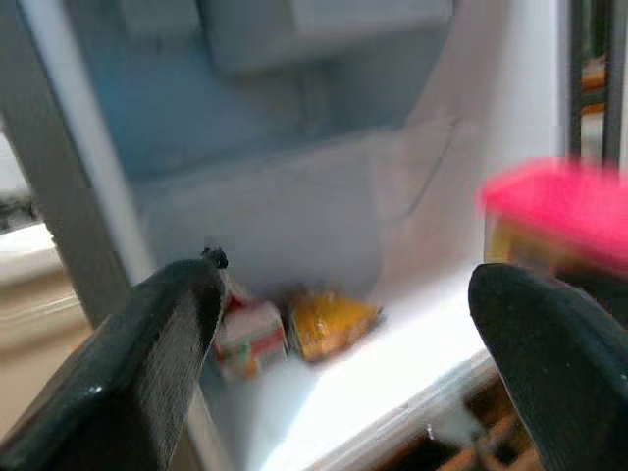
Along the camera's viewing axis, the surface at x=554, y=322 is 7.1 cm out.
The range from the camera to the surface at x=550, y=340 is 7.2 cm.
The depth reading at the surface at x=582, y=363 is 6.5 cm.
